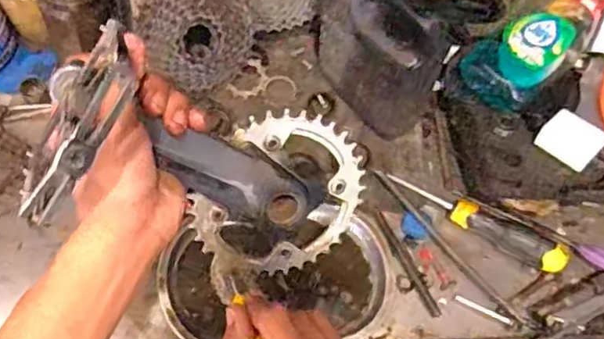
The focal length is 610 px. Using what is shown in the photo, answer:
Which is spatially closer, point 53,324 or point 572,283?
point 53,324

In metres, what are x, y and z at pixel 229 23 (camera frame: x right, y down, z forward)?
(-0.079, -0.149, 0.645)

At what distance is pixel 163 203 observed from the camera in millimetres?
373

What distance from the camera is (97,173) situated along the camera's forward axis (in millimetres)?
351

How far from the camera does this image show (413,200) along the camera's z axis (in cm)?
65.6

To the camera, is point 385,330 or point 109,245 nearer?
point 109,245

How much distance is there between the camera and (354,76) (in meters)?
0.636

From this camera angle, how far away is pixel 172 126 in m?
0.379

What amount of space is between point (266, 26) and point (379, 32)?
0.620 feet

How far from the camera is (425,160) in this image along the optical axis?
68.6 centimetres

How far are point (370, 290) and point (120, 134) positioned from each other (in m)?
0.338

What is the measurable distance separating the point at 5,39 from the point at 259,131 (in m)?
0.367

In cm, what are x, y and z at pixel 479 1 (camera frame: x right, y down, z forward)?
(17.1, -16.5, 66.7)

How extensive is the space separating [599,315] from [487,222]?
137 millimetres

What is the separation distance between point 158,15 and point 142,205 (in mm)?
334

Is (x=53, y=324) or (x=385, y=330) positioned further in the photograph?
(x=385, y=330)

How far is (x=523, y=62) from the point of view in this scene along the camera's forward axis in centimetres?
64.2

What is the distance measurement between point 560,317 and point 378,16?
0.330m

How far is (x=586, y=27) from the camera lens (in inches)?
25.93

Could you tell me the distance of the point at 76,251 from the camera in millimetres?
340

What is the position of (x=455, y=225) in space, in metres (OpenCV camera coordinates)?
(0.151, 0.059, 0.652)
